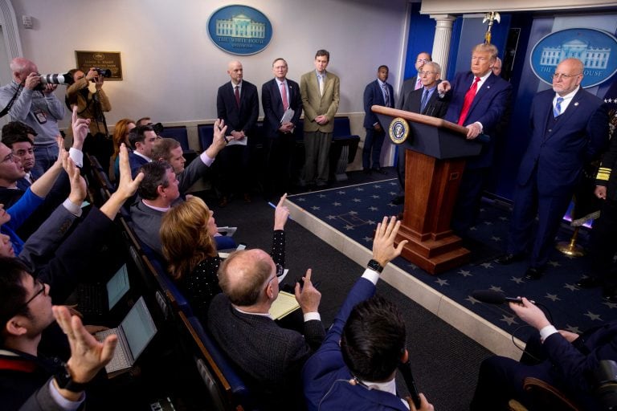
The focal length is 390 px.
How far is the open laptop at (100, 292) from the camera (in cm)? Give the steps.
Opposite edges: (77, 307), (129, 280)
Actual size ~ 28.9 cm
Size in pixels = sqrt((129 - 77)**2 + (307 - 280)**2) = 59 px
Distance from the camera = focal length * actual size / size in pixels = 390 * 28.9 / 59 = 191.0 cm
